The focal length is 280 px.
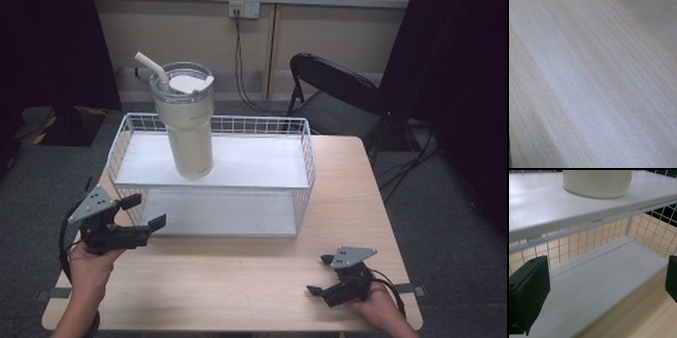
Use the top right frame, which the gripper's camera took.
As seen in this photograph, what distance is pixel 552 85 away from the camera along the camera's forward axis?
0.12 m

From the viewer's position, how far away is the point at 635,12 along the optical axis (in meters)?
0.14

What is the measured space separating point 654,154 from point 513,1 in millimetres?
107

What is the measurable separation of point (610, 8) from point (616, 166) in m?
0.08

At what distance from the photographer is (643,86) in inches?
4.69

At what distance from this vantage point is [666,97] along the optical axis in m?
0.12

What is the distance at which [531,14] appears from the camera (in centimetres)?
14.4

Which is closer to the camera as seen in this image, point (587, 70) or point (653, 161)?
point (653, 161)

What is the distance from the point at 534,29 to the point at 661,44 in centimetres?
6.2

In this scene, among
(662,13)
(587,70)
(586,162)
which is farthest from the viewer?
(662,13)

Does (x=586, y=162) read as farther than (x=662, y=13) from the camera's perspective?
No

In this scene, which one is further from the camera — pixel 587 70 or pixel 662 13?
pixel 662 13

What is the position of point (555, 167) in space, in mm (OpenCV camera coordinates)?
(-14, 31, 99)

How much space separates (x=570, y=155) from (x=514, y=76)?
0.04 meters

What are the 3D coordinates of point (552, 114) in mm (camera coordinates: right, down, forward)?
(-16, 13, 112)

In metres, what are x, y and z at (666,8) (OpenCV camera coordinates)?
(0.038, -0.039, 0.146)

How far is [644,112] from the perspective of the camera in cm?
11.2

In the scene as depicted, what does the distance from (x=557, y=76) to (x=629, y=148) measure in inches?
1.77

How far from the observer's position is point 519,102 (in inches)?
4.52

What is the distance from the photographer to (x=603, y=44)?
13.3 cm

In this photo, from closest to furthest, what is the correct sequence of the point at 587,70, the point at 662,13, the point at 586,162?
the point at 586,162 → the point at 587,70 → the point at 662,13

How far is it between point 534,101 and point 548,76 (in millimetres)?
14

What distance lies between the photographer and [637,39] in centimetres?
13.4
